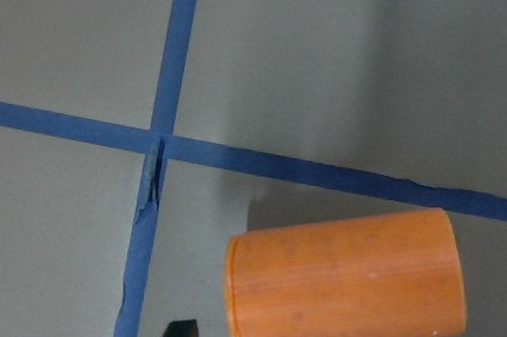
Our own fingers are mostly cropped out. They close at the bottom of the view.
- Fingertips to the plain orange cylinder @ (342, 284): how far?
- 2.3 cm
